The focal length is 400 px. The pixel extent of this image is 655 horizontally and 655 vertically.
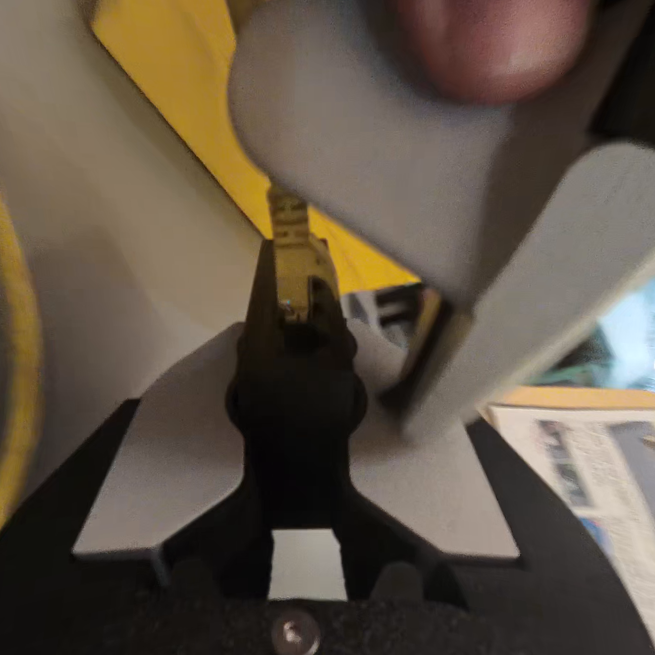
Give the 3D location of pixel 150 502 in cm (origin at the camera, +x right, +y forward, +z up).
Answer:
(-3.1, 6.5, -3.1)

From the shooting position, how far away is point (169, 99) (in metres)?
0.22

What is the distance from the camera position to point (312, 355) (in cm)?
8.4

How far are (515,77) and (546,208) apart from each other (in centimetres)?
1.4

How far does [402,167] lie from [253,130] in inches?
0.81

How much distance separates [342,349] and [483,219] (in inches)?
1.64

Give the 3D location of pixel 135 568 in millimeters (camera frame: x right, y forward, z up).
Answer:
(-29, 56, -37)

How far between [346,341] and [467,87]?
0.173 ft

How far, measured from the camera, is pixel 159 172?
0.21 m

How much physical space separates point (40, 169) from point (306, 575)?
25.0cm

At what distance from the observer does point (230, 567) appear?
92 millimetres

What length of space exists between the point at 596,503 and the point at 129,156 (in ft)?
1.42

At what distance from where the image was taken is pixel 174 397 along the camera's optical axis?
0.294 ft

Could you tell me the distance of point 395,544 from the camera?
0.07 metres

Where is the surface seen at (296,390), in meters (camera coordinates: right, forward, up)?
(-0.007, 0.080, -0.013)

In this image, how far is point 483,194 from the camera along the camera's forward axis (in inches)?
2.06

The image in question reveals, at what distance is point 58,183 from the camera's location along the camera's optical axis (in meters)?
0.15

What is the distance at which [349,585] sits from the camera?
0.12m
